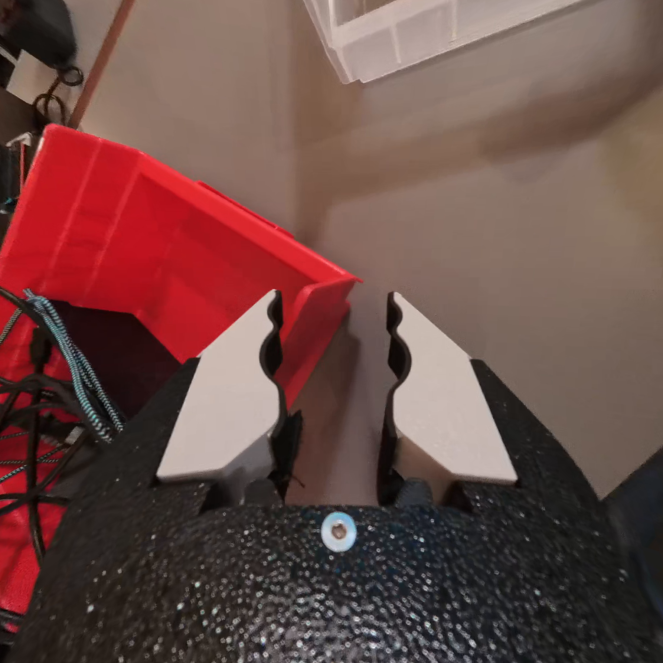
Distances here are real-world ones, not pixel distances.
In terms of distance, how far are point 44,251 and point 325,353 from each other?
21.7 centimetres

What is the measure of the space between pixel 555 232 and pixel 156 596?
0.747 ft

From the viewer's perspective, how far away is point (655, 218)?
0.518ft

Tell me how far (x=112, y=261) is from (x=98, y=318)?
0.162ft

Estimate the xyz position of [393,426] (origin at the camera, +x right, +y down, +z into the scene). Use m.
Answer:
(0.015, 0.023, 0.075)

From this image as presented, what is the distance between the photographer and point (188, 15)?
0.283m

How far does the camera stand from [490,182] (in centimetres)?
18.8

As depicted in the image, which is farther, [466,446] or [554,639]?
[466,446]

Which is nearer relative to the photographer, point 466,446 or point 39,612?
point 39,612

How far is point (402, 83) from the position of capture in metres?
0.208

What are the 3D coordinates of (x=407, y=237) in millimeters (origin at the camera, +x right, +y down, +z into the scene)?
(54, -67, 207)

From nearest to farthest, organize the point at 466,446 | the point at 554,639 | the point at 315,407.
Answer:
the point at 554,639 → the point at 466,446 → the point at 315,407

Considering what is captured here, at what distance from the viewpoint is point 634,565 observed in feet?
0.667

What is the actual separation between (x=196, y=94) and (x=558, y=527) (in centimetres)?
38.3

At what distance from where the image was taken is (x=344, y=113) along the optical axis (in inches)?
8.82

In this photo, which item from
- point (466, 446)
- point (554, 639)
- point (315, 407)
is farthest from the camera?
point (315, 407)

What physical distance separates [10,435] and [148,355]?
0.107 meters

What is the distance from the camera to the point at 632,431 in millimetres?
162

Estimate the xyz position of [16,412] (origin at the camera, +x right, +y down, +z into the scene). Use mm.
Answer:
(-217, 55, 211)

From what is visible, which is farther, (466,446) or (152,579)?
(466,446)

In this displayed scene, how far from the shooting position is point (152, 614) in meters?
0.043

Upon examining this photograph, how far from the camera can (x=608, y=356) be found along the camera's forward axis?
6.53 inches

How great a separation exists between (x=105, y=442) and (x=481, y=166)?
28.3cm
